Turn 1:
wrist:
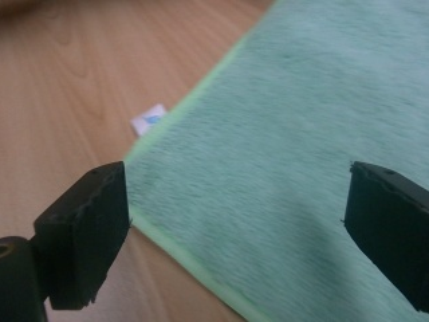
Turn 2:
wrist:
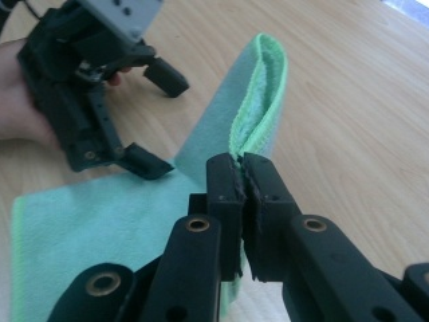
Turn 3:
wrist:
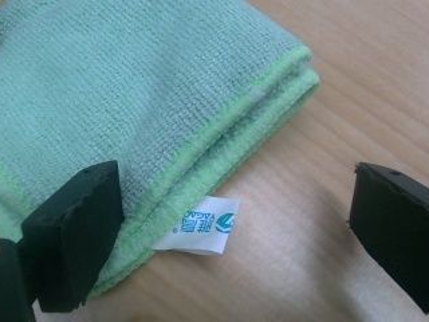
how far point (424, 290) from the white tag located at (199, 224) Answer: ~0.058 m
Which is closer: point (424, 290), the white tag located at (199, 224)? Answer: Point (424, 290)
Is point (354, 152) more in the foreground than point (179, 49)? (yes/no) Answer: No
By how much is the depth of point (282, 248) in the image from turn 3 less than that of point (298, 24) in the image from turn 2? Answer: 0.272 m
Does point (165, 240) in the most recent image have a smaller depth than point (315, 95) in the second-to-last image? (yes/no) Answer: Yes
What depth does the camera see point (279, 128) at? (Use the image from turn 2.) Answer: ~0.276 m
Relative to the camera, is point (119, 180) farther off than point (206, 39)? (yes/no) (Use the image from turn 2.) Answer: No
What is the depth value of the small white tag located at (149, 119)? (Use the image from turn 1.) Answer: ~0.169 m
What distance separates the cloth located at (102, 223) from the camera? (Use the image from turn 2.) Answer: ~0.218 m
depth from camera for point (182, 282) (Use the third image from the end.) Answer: ~0.126 m
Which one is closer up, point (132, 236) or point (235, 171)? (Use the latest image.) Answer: Point (132, 236)
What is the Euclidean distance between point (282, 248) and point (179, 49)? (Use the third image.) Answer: ~0.077 m
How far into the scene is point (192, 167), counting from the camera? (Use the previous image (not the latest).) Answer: ~0.229 m
